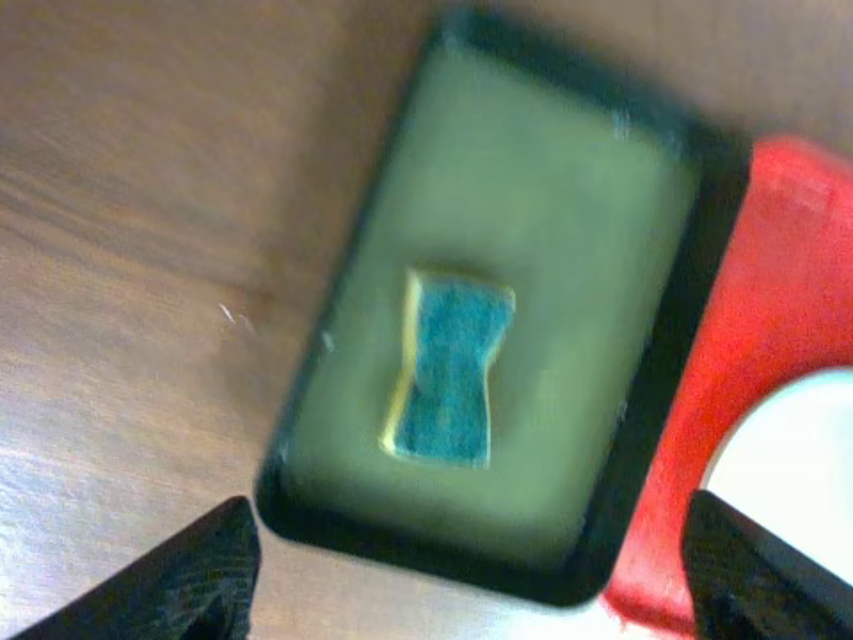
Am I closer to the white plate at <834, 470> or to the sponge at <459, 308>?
The sponge
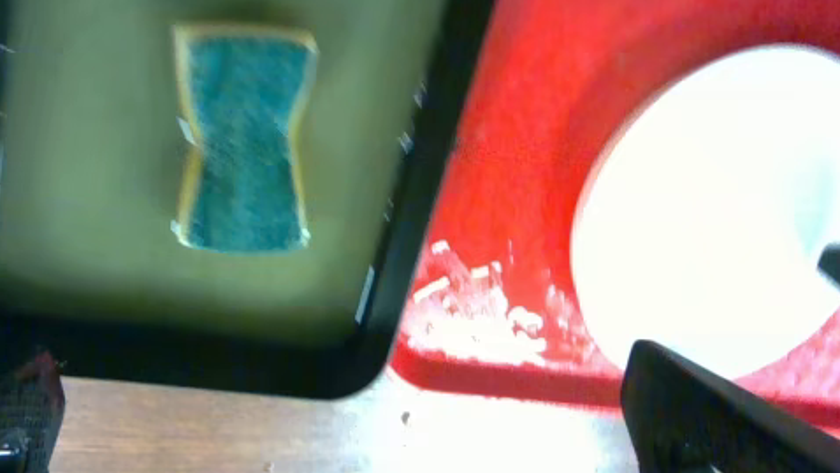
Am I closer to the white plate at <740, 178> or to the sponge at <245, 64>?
The sponge
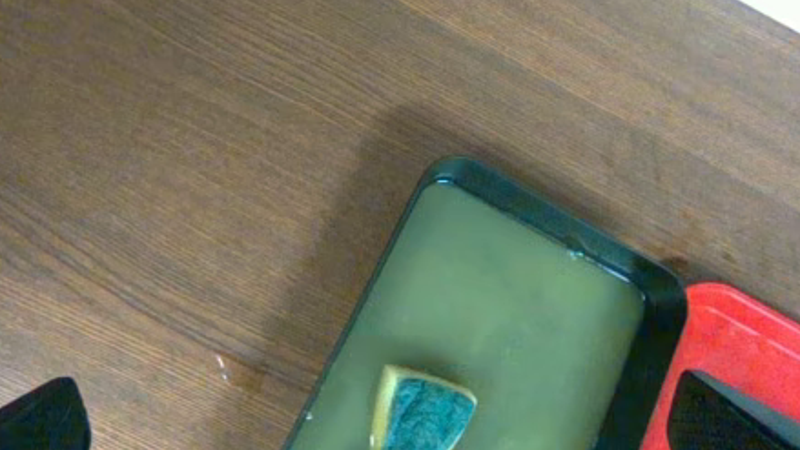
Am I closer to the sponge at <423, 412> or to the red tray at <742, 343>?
The sponge
